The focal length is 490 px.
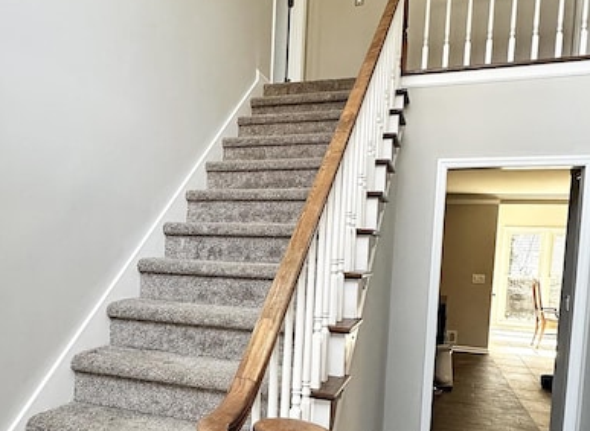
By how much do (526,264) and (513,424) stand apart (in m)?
6.21

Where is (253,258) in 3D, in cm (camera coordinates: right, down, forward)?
(-23, 23, 259)

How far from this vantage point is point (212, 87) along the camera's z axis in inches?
134

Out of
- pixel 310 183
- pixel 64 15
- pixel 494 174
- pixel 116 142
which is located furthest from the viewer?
pixel 494 174

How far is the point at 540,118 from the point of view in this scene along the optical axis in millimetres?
3344

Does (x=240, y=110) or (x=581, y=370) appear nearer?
(x=581, y=370)

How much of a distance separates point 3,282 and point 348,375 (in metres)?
1.32

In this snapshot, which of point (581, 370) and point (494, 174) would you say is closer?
point (581, 370)

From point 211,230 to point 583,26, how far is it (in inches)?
104

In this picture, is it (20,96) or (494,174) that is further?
(494,174)

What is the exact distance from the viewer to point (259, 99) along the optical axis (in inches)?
157

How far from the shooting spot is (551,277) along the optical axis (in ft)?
32.1

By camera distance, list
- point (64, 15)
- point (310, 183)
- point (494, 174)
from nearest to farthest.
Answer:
point (64, 15) → point (310, 183) → point (494, 174)

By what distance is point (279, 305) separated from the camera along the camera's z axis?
1193 mm

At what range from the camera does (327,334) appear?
1.73 m

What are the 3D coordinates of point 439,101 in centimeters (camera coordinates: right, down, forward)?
(97, -77, 353)

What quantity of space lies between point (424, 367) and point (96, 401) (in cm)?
228

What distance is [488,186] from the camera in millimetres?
7212

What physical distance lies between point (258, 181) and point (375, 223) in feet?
3.04

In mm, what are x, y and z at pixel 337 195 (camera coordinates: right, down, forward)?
(144, -68, 1780)

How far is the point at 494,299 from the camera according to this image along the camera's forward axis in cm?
996

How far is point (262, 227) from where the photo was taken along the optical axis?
102 inches

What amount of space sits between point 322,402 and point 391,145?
1695mm
